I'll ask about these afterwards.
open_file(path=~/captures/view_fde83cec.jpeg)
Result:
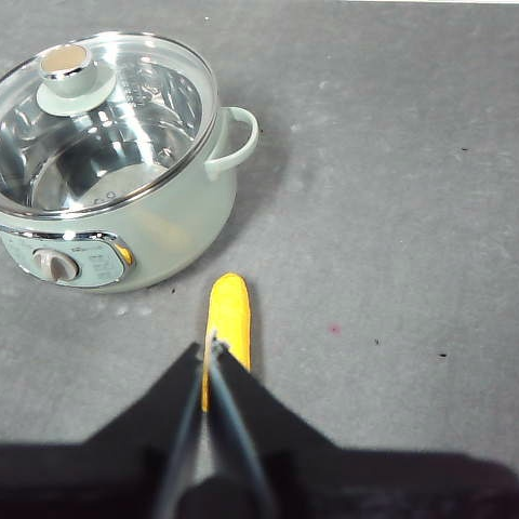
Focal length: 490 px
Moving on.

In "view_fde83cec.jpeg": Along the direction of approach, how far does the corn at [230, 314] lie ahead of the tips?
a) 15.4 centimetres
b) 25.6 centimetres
b
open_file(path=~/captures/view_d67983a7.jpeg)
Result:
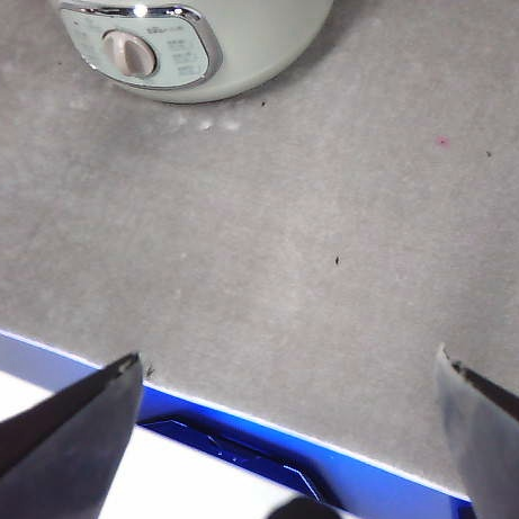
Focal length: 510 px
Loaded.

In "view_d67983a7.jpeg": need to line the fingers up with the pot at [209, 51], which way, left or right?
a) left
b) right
a
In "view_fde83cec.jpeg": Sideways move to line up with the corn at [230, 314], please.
1.7 centimetres to the right
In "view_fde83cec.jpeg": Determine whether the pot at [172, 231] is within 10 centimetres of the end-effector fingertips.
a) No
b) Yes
a
